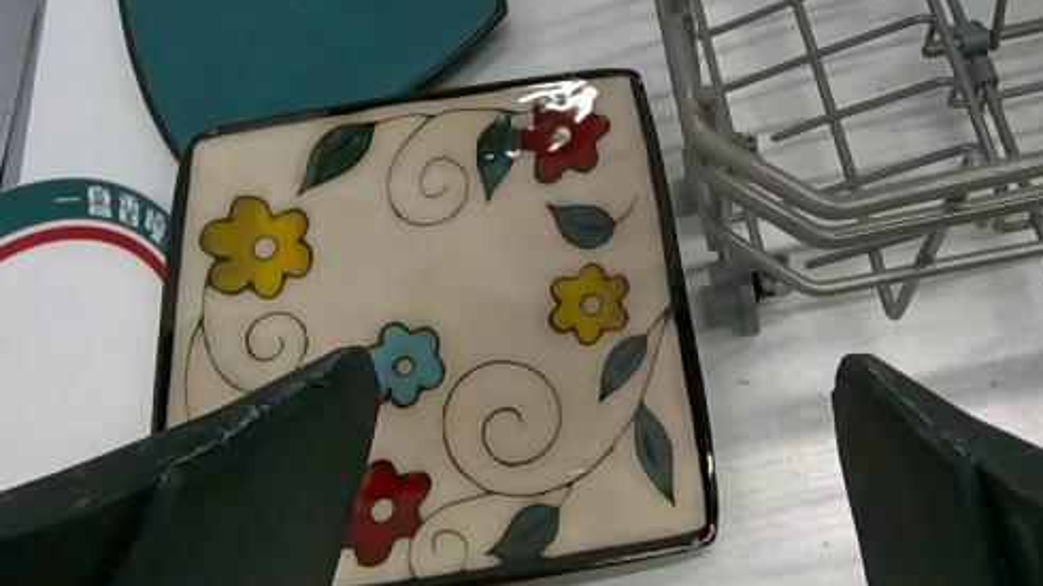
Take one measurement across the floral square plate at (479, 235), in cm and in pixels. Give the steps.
Actual size ≈ 21.3 cm
Edges: (158, 383), (687, 304)
Size in pixels = √((687 − 158)² + (383 − 304)²) = 535 px
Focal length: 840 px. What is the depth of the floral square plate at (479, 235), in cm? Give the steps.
Distance = focal length × actual size / size in pixels = 840 × 21.3 / 535 = 33.4 cm
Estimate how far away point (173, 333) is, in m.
0.338
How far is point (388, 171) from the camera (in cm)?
36.7
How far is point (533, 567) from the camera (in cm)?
29.5
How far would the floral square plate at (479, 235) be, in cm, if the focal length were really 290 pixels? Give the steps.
Distance = focal length × actual size / size in pixels = 290 × 21.3 / 535 = 11.5 cm
